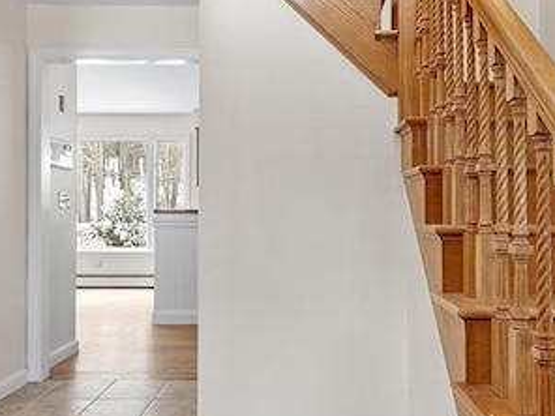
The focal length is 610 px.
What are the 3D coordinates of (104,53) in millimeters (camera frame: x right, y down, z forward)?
(-1014, -915, 3630)

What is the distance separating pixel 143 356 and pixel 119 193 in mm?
5002

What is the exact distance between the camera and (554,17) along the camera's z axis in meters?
3.00

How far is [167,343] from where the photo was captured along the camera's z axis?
15.5 feet

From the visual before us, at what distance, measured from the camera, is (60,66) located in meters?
4.24

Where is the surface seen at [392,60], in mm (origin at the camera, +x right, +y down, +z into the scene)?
(459, -585, 2382)

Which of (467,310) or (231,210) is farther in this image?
(231,210)

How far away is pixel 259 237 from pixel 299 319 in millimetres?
367

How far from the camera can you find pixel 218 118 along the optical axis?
97.3 inches

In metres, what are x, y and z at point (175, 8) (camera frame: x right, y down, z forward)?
(-0.60, -1.18, 3.61)

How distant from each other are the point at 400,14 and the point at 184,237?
3.73 metres

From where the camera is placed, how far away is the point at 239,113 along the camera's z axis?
247cm

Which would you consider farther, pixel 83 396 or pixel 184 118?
pixel 184 118

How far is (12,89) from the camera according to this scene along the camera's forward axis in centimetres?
347

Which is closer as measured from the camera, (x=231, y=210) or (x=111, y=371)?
(x=231, y=210)

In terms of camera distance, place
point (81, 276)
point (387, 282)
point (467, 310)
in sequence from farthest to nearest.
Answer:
point (81, 276) > point (387, 282) > point (467, 310)

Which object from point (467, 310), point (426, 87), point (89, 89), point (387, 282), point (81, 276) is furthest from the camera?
point (81, 276)

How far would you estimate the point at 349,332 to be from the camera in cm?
247

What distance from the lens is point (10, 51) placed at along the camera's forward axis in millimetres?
3459

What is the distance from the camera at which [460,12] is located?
1.59 m

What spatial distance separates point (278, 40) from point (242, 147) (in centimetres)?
45

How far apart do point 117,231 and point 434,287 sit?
7492mm

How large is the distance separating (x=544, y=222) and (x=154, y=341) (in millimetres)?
4174
